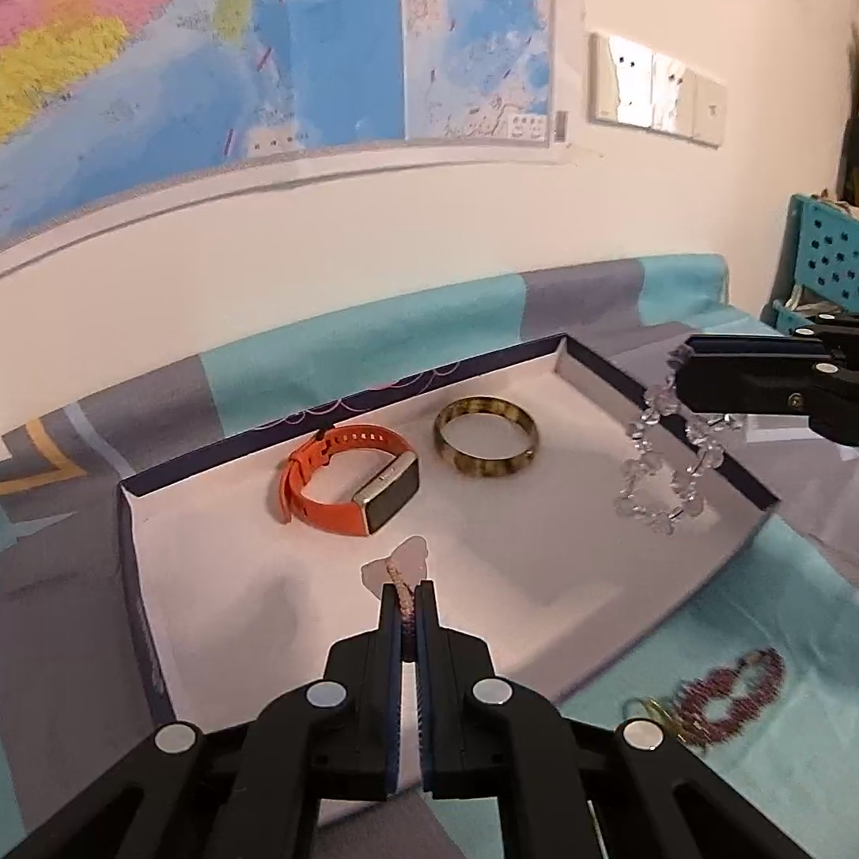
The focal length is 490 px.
[request] What gripper opening do I need for the orange watch located at [396, 483]? [centimetres] Round it.
[reply] Approximately 7 cm
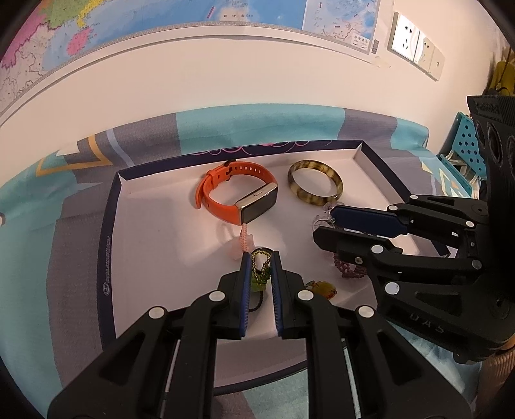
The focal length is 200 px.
[request] What gripper opening do I need for the orange smartwatch located at [260, 199]? [centimetres] Round it.
[reply] Approximately 7 cm
